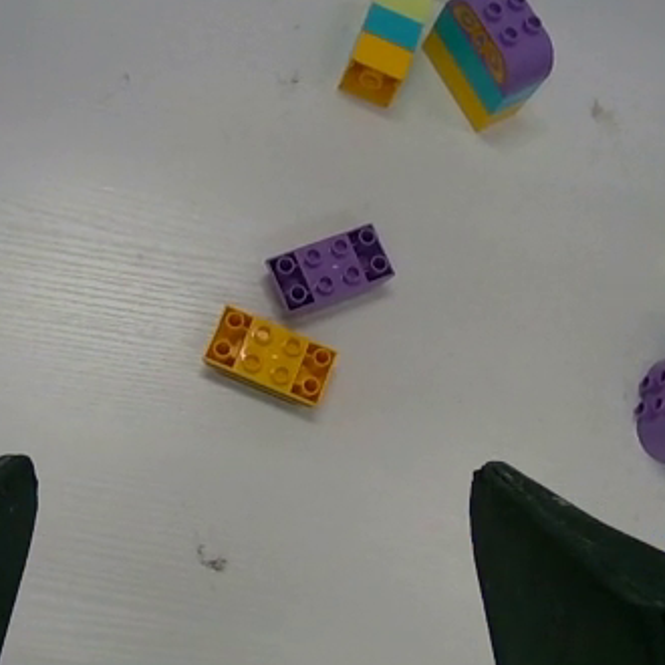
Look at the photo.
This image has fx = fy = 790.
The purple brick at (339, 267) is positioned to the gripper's right.
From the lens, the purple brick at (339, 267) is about 41 centimetres away.
